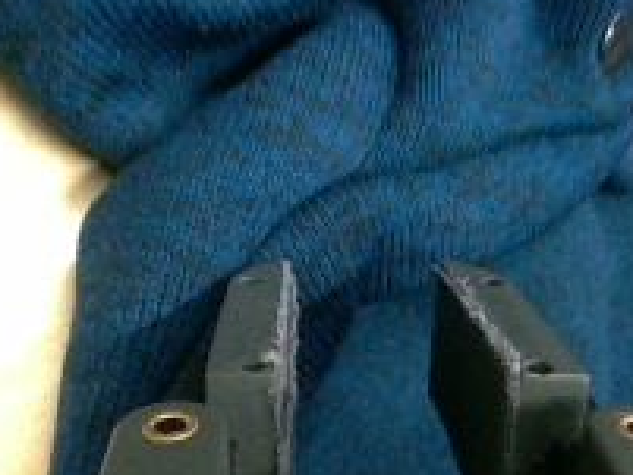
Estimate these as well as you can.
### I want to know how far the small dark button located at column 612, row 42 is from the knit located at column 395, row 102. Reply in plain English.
The straight-line distance between the small dark button located at column 612, row 42 and the knit located at column 395, row 102 is 52 millimetres.

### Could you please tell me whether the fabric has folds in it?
Yes, the fabric is bunched into several folds.

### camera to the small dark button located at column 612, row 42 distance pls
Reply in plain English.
The distance between the camera and the small dark button located at column 612, row 42 comes out to 150 millimetres.

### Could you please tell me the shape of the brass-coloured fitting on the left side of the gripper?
It is round, like a ring.

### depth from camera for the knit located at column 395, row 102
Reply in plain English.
The knit located at column 395, row 102 lies at roughly 138 millimetres from the camera.

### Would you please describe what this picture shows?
The picture shows a dark gripper with two worn-edged jaws in front of a rumpled blue knitted garment lying on a pale surface.

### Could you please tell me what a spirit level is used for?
A spirit level is used to check whether a surface is perfectly horizontal or vertical.

